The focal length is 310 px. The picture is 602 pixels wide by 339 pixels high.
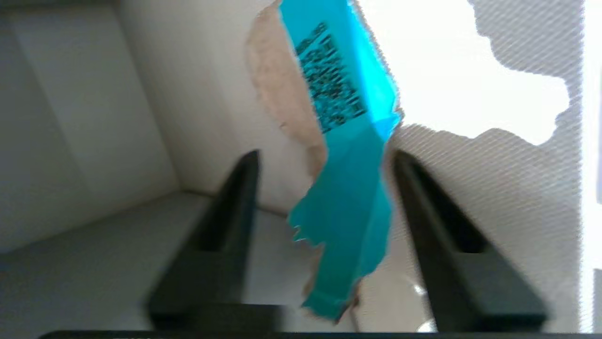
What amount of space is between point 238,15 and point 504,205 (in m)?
0.172

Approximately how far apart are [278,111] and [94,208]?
1.110 feet

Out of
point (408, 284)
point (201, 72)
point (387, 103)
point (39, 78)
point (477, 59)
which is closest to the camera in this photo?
point (477, 59)

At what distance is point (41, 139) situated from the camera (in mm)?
365

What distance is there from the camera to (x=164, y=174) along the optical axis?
0.436 m

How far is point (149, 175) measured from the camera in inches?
16.78

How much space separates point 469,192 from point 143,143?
416 mm

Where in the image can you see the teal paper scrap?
[345, 198]

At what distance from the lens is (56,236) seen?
37.2cm

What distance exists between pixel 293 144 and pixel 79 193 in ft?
1.112

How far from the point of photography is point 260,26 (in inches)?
6.83

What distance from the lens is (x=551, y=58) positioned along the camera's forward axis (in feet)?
0.291

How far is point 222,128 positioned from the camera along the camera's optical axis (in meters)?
0.260

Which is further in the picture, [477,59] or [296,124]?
[296,124]

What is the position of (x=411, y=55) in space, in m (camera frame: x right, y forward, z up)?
(0.043, 0.118, 0.045)

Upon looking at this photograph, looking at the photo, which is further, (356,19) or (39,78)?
(39,78)

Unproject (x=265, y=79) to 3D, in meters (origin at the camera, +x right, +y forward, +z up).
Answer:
(-0.021, 0.187, 0.056)

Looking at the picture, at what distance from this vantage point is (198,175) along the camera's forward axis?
1.174 ft
